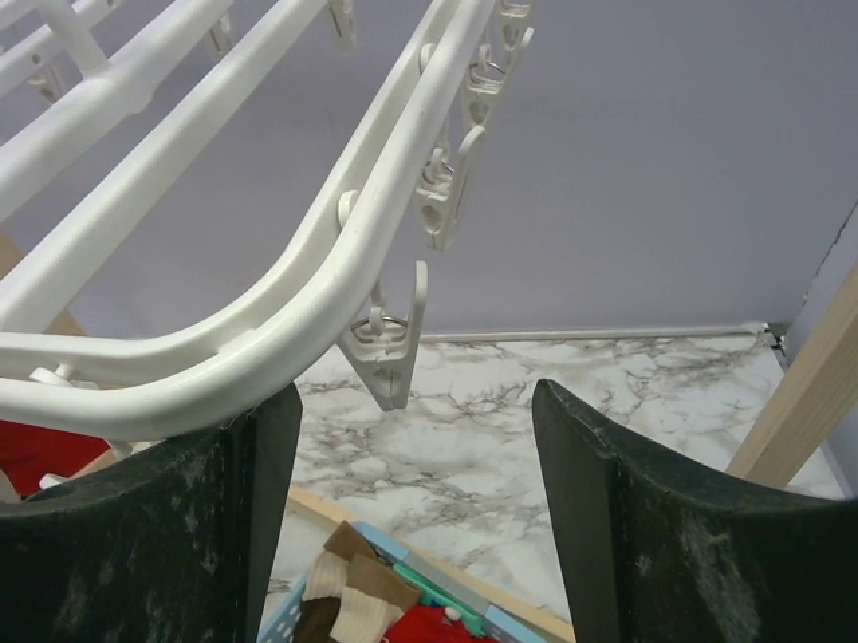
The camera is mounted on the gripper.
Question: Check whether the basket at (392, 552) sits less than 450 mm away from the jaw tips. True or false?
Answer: true

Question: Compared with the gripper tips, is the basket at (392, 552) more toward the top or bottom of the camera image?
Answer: bottom

